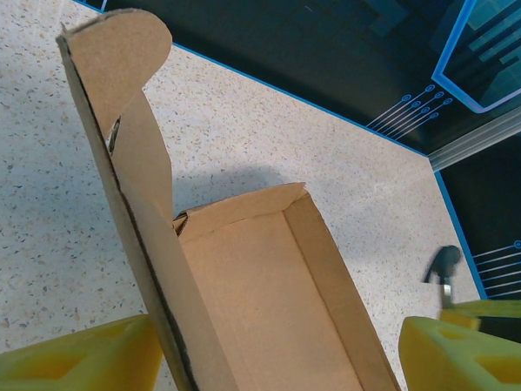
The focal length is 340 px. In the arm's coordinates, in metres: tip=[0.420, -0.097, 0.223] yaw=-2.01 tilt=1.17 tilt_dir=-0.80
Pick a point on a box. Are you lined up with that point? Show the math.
Box: pixel (258, 287)
Where the gripper would land, going straight down: (88, 382)
Gap right in the picture ≈ 0.139 m
Gap up in the picture ≈ 0.099 m
Picture right, in the arm's axes = (cos(yaw), sin(yaw)) = (cos(-2.01), sin(-2.01)) = (-0.425, -0.905)
Picture up, in the arm's axes = (-sin(yaw), cos(yaw)) = (0.905, -0.425)
Move = gap right * picture right + gap up * picture up = 0.139 * (-0.425, -0.905) + 0.099 * (0.905, -0.425) = (0.031, -0.168) m
Goal = tip + move = (0.420, -0.097) + (0.031, -0.168) = (0.451, -0.265) m
Distance to move = sqrt(0.031^2 + (-0.168)^2) = 0.171 m
Lined up (within 0.02 m)? 0.171 >= 0.02, so no
